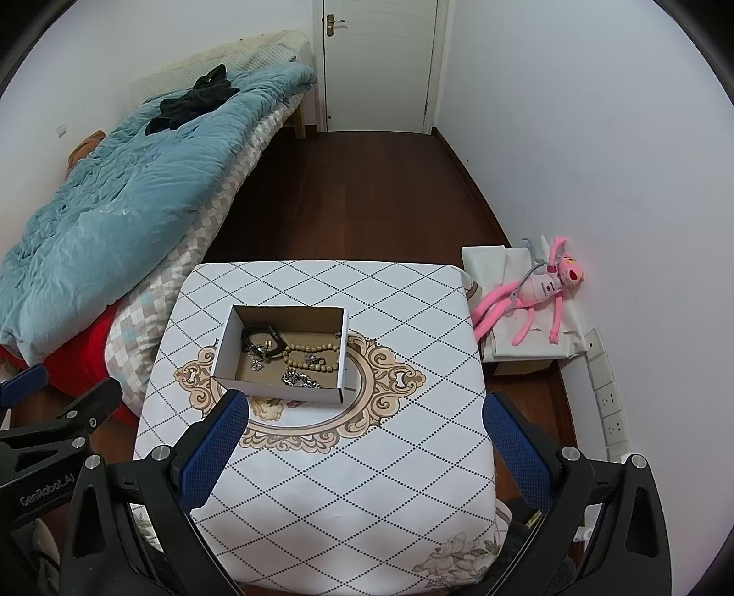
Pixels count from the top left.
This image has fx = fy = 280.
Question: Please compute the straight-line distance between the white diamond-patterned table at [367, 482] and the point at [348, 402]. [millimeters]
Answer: ~119 millimeters

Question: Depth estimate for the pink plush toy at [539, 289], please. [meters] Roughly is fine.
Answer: ~0.74 meters

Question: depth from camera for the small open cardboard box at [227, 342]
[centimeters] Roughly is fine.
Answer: ~38 centimeters

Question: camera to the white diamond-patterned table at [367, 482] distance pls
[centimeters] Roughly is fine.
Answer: ~33 centimeters

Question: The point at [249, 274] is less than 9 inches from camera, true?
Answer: no

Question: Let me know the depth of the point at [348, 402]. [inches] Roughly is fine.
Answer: ~15 inches

